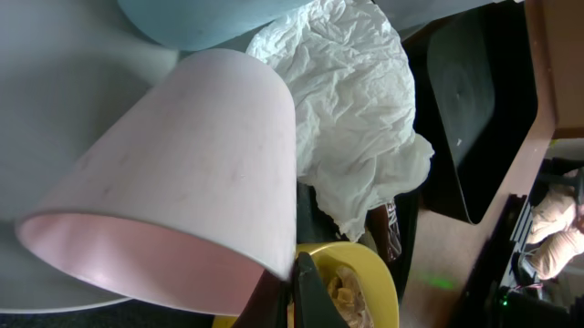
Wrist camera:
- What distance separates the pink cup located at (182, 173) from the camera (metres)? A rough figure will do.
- 0.08 m
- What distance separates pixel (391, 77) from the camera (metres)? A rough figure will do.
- 0.17 m
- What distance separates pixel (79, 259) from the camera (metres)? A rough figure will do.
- 0.10 m
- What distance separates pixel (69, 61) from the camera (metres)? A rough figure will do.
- 0.12 m
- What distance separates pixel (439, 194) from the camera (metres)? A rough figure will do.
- 0.29 m
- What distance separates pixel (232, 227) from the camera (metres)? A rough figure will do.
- 0.07 m
